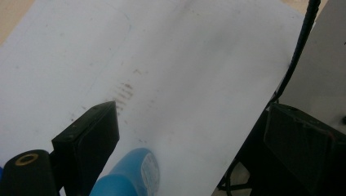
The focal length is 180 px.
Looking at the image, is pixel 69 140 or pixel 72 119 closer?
pixel 69 140

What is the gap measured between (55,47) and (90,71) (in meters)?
0.088

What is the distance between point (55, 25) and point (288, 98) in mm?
1087

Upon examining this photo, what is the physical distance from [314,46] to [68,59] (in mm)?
1217

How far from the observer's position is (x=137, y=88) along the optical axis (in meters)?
0.340

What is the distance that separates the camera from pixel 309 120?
2.86 inches

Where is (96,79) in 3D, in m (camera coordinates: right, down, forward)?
(-0.148, -0.036, 0.343)

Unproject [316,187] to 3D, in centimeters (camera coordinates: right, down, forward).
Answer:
(5.1, 3.2, 6.3)

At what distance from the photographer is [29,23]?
0.357 metres

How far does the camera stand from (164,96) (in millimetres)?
338

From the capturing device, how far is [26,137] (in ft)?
1.100

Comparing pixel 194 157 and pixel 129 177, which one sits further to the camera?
pixel 194 157

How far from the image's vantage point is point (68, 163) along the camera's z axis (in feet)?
0.206

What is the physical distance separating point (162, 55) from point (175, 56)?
27 mm

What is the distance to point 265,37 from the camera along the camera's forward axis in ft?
1.130

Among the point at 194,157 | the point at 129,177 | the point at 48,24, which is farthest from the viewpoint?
the point at 48,24

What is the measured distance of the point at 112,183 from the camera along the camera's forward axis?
0.169 metres
